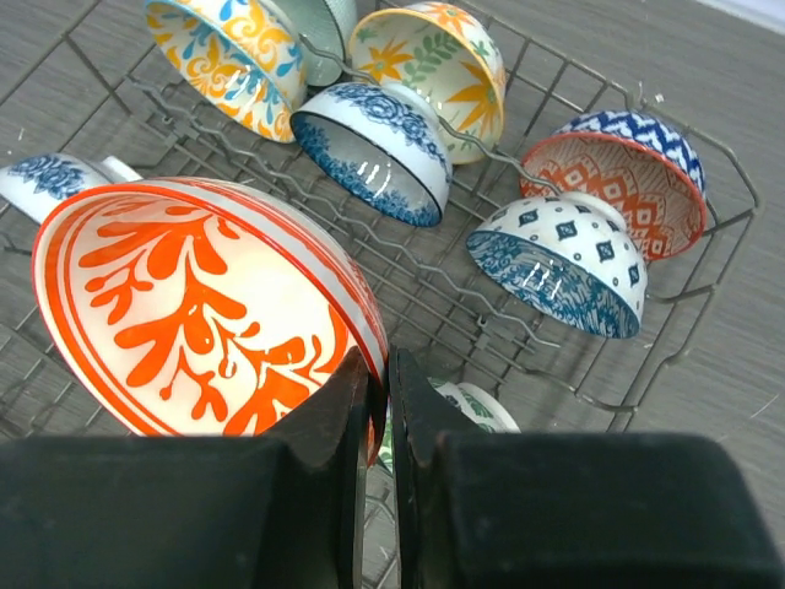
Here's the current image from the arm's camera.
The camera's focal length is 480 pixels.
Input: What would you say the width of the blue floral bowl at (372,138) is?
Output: 9.6 centimetres
